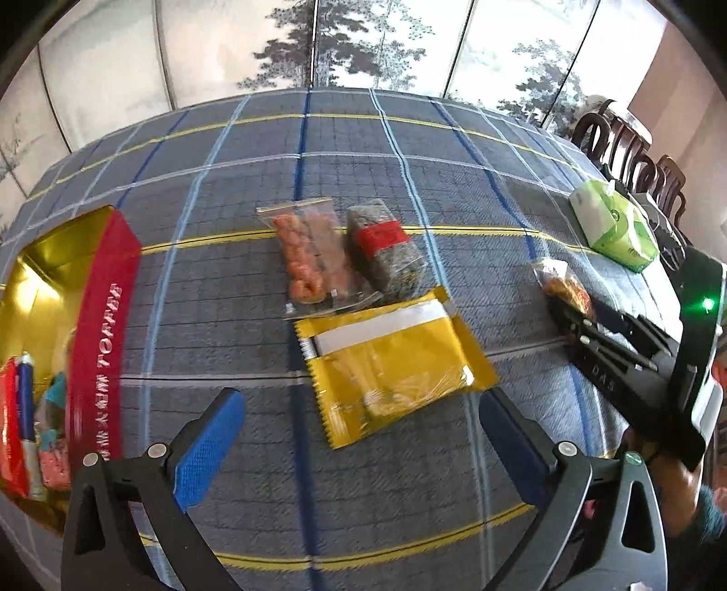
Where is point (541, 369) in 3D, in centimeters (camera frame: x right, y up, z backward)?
(13.3, -4.5, -17.3)

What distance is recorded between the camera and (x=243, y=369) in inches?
5.96

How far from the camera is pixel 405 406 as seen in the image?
0.14 m

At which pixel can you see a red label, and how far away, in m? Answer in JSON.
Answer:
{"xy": [381, 236], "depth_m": 0.163}

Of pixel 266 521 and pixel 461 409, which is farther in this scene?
pixel 461 409

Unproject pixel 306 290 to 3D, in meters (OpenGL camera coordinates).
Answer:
(-0.032, 0.011, -0.159)

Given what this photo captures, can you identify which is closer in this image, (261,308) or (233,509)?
(233,509)

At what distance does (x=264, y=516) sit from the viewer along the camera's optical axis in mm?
114

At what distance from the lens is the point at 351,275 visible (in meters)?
0.17

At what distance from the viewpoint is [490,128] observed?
36.2cm

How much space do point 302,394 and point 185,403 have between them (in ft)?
0.24

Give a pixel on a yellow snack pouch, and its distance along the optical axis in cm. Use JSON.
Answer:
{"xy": [391, 359], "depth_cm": 14.8}

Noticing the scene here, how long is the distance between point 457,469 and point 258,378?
0.421 feet

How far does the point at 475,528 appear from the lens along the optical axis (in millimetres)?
120

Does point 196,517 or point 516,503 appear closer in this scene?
point 196,517

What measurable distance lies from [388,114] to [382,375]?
35.7 cm

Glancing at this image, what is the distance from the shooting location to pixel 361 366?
14.6cm

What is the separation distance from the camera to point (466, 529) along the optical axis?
0.393 feet

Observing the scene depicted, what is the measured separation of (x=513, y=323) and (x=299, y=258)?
15.9cm
